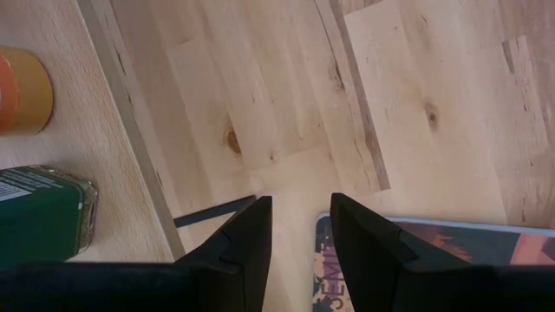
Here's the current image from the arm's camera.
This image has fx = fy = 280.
<question>how to center the jaws on the orange jar? left or right, up or down, how much
Reply in plain English.</question>
<answer>For the TCP to aim directly at the orange jar, the required in-plane correction is 0.134 meters left and 0.042 meters up.</answer>
<question>Compute the distance along the gripper's forward axis from the finger tips to the orange jar. Reply in plain English.</question>
<answer>Measured along the approach axis, the fingertips are short of the orange jar by 0.043 meters.</answer>
